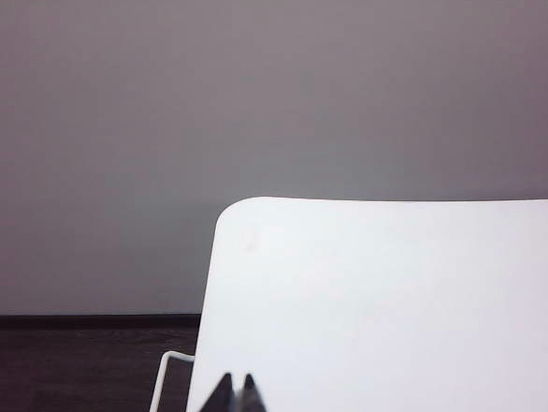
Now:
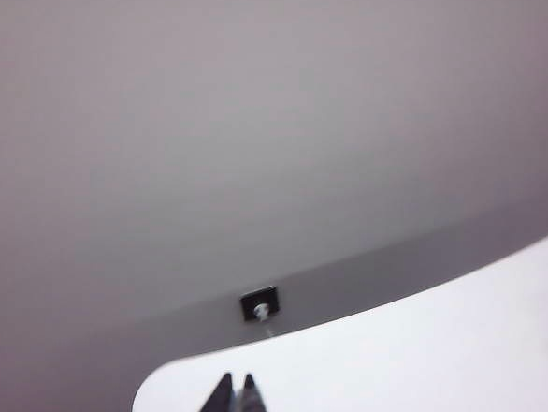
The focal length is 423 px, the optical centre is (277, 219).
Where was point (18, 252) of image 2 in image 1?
[137, 93]
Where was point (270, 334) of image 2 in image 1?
hidden
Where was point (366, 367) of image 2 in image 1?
[478, 246]
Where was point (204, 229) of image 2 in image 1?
[313, 118]
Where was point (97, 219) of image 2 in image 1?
[215, 77]
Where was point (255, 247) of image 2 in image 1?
[360, 155]
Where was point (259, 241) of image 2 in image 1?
[366, 148]
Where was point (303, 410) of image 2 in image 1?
[394, 265]
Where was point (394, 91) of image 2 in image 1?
out of view
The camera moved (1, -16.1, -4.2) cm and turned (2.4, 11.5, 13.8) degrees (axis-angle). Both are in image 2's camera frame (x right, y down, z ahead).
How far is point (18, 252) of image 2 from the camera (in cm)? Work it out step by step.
Match in image 1: (137, 93)
Lens distortion: small
Without the rotation = (137, 93) rotated by (-2.4, -11.5, -13.8) degrees = (10, 151)
Disparity in y = 151 − 252 = -101 px
Pixels from centre = 151 − 219 = -68 px
Depth = (focal length × move down − pixels from centre × move ahead) ÷ disparity = (423 × (-16.1) − (-68) × (-4.2)) ÷ (-101) = (-6810.3 − 285.6) ÷ (-101) = -7095.9 ÷ (-101) = 70.3 cm
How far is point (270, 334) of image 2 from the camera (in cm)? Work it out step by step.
Match in image 1: hidden, so can't triangulate
Depth by eye ≈ 103.6 cm
